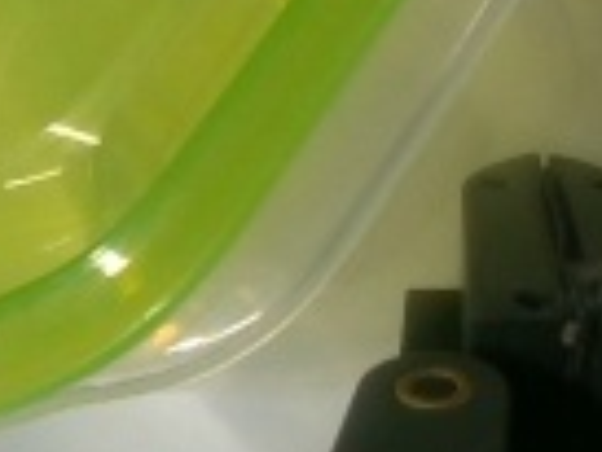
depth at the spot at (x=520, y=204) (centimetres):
9
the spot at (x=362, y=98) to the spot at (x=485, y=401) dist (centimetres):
6
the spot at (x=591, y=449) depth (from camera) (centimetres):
8
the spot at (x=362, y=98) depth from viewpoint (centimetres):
12
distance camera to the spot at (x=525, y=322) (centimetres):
8
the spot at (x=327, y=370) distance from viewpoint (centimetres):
12
